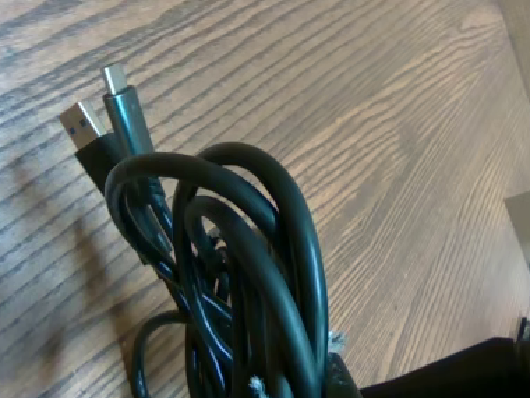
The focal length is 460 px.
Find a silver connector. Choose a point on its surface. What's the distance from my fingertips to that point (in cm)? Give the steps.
Where the fingertips would meet: at (302, 373), depth ≈ 9.5 cm
Silver connector: at (80, 120), depth ≈ 14.4 cm
Forward = object depth - fingertip depth = 14.4 - 9.5 = 4.9 cm
Right of the fingertips ≈ -7.1 cm
Down from the fingertips ≈ -6.3 cm
Total distance = sqrt(forward^2 + right^2 + down^2) = sqrt(4.9^2 + (-7.1)^2 + (-6.3)^2) = 10.7 cm
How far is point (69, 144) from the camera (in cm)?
18.2
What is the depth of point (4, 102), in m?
0.166
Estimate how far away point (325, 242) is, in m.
0.301
